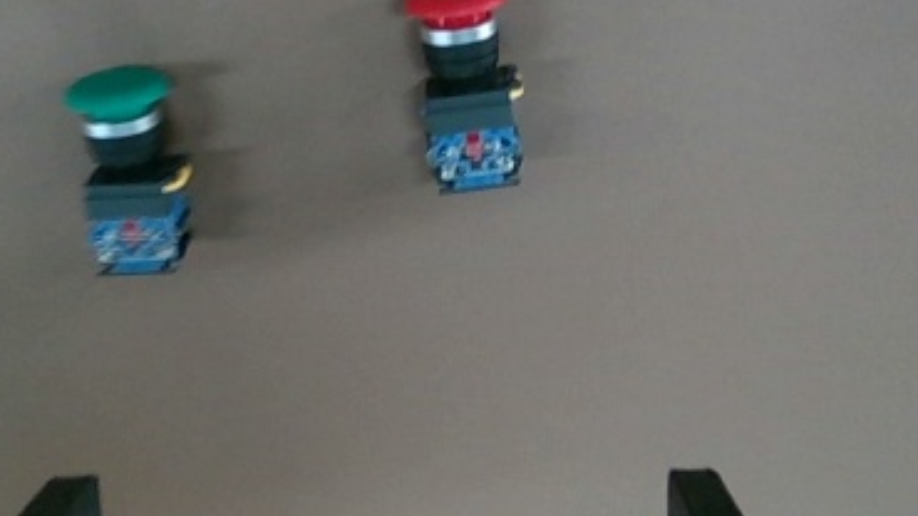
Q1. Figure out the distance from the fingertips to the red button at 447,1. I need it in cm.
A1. From the end effector fingertips to the red button at 447,1 it is 22.4 cm.

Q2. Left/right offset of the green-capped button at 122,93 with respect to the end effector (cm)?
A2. Measured left/right from the fingertips, the green-capped button at 122,93 sits 11.2 cm to the left.

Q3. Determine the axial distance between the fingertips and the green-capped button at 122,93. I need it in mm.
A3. In the gripper's forward direction, the gap from the tips to the green-capped button at 122,93 measures 212 mm.

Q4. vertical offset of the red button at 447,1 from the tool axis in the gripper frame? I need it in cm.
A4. In the gripper frame, the vertical correction needed to align with the red button at 447,1 is 8.8 cm up.

